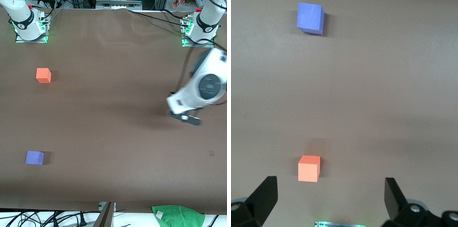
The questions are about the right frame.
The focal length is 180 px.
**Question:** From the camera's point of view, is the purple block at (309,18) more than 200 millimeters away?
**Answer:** yes

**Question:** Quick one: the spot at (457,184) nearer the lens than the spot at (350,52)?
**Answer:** no

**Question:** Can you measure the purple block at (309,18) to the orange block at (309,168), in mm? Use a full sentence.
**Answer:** The 3D distance between the purple block at (309,18) and the orange block at (309,168) comes to 435 millimeters.

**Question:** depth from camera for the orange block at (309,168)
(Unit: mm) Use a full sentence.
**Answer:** Seen from the camera, the orange block at (309,168) lies at a depth of 577 millimeters.

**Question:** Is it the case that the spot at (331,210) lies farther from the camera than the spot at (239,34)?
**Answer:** yes

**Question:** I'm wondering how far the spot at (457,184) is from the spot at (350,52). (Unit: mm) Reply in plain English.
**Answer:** Straight-line distance, the spot at (350,52) to the spot at (457,184): 592 millimeters.

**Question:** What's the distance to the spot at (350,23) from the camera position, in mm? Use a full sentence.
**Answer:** The distance from the camera to the spot at (350,23) comes out to 532 millimeters.

